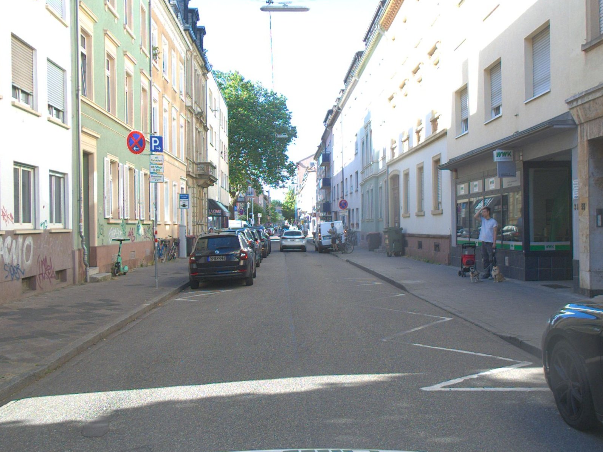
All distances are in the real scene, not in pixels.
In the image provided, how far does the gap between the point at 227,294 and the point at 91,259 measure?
5.81m

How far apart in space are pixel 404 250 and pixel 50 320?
68.5ft

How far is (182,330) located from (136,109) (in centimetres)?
1615

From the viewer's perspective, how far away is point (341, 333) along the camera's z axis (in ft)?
29.9

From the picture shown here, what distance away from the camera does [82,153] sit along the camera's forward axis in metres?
17.3

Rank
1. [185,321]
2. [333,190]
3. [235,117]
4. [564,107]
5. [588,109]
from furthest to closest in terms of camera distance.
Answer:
1. [235,117]
2. [333,190]
3. [564,107]
4. [588,109]
5. [185,321]

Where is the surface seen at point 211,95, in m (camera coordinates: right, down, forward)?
(-7.49, -10.32, 50.61)

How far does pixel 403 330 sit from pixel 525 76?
821 cm

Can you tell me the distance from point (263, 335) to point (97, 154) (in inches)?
474

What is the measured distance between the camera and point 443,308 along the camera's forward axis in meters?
12.0

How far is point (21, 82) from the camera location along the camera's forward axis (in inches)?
537

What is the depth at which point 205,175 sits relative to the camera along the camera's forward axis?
39.3 meters

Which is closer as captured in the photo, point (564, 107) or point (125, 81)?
point (564, 107)

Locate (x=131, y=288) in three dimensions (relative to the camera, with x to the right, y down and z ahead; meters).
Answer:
(-4.49, 1.59, 16.13)

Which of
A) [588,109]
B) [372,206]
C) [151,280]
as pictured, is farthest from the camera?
[372,206]

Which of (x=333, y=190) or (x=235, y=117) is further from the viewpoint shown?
(x=235, y=117)

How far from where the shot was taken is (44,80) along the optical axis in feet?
48.4

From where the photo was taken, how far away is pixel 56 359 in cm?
757

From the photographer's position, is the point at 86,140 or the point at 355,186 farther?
the point at 355,186

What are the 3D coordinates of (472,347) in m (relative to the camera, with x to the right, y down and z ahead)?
(2.24, 1.51, 7.98)

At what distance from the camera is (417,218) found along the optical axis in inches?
1058

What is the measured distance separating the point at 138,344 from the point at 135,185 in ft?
51.7

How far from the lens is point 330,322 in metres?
10.1
